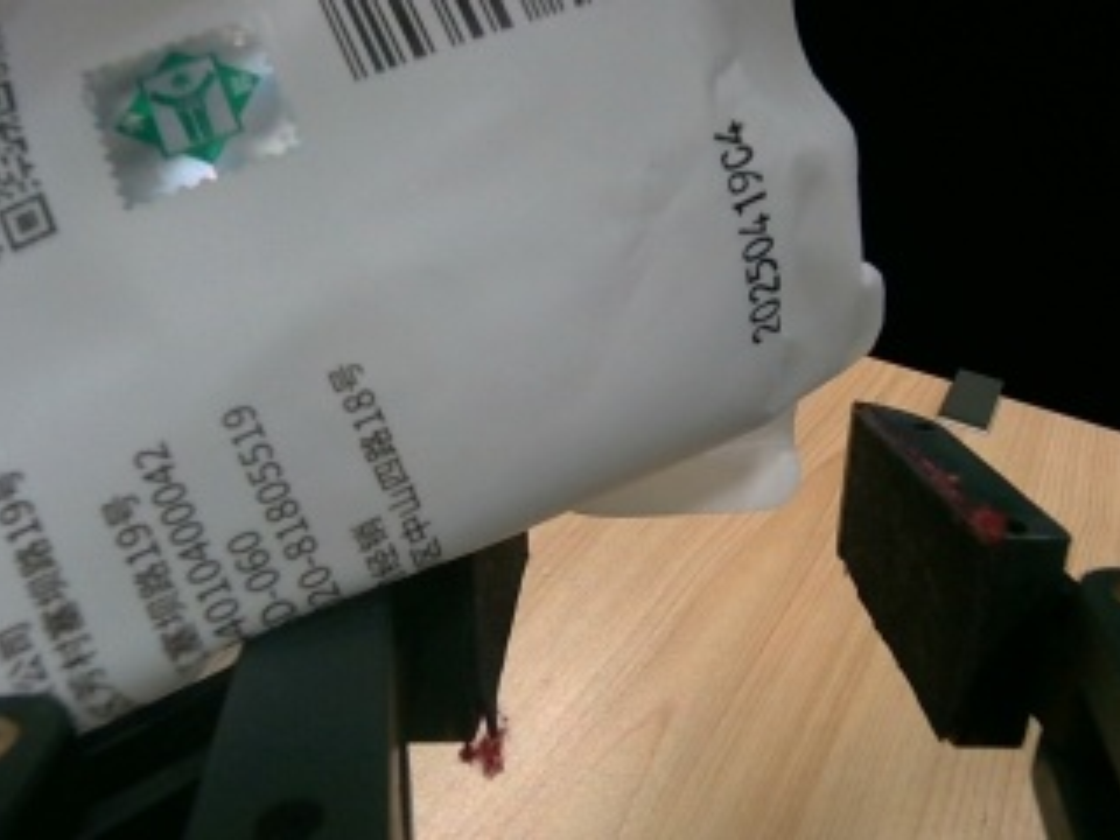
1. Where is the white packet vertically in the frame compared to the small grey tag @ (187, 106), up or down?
Down
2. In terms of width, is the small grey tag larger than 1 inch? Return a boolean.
False
